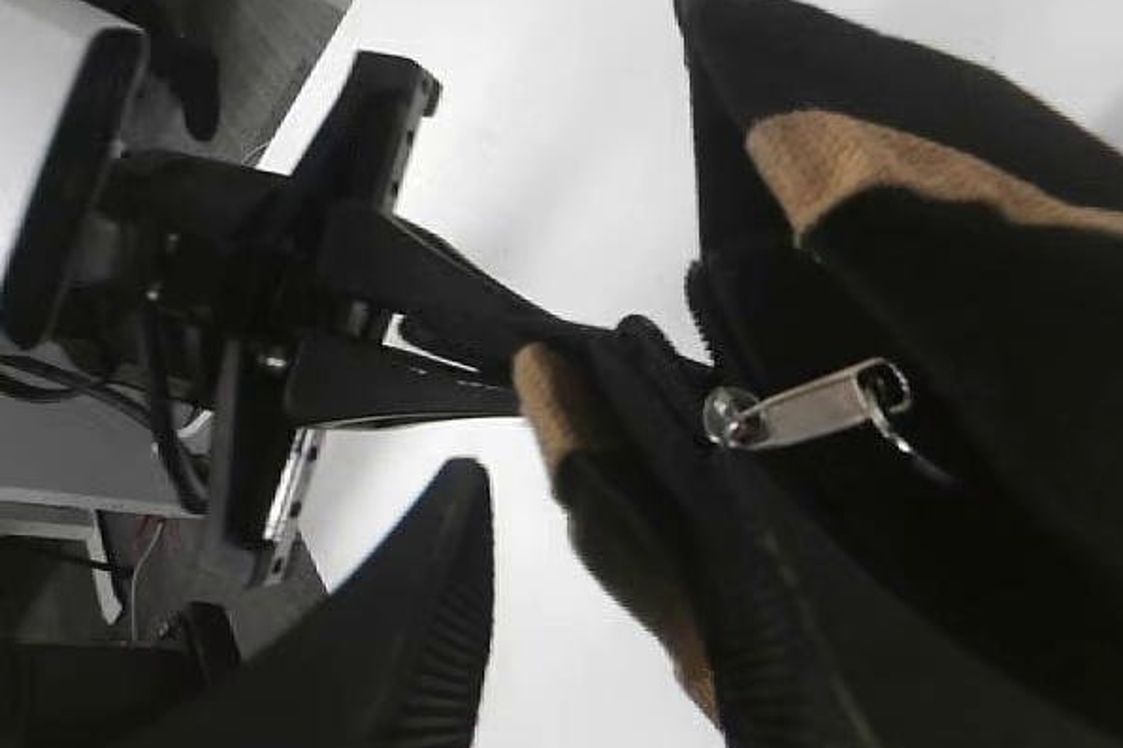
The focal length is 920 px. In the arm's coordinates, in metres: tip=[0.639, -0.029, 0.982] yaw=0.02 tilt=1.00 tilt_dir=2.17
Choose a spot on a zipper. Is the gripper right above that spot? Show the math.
Zipper: pixel (801, 411)
Spot straight below the gripper: (676, 542)
Offset right in the picture ≈ 0.020 m
Offset up in the picture ≈ 0.017 m
Picture right, in the arm's axes = (cos(yaw), sin(yaw)) = (cos(0.02), sin(0.02)) = (1.000, 0.020)
Picture up, in the arm's axes = (-sin(yaw), cos(yaw)) = (-0.020, 1.000)
Move = offset right × picture right + offset up × picture up = 0.020 × (1.000, 0.020) + 0.017 × (-0.020, 1.000) = (0.020, 0.017) m
Target = tip + move = (0.639, -0.029) + (0.020, 0.017) = (0.659, -0.012) m
Distance to move = √(0.020² + 0.017²) = 0.026 m
Lined up (within 0.02 m)? 0.026 ≥ 0.02, so no
